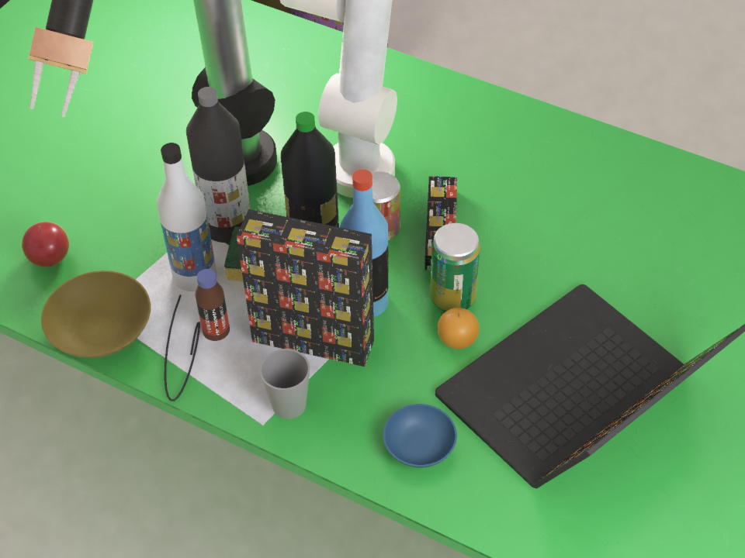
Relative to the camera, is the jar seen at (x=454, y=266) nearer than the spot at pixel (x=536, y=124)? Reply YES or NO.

YES.

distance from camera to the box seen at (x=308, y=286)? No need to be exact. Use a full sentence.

Relative to the camera, the box seen at (x=308, y=286) sits at a depth of 1.9 metres.

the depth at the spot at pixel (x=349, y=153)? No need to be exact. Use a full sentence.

By my estimate, the spot at pixel (x=349, y=153) is 2.2 metres from the camera.

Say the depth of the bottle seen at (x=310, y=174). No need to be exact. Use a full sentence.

The distance between the lens and the bottle seen at (x=310, y=174) is 2.0 metres.

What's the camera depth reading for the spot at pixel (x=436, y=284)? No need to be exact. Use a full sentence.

The depth of the spot at pixel (x=436, y=284) is 2.1 metres.

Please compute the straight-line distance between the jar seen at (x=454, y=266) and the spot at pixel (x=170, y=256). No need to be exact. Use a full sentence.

The Euclidean distance from the jar seen at (x=454, y=266) to the spot at pixel (x=170, y=256) measures 0.5 metres.

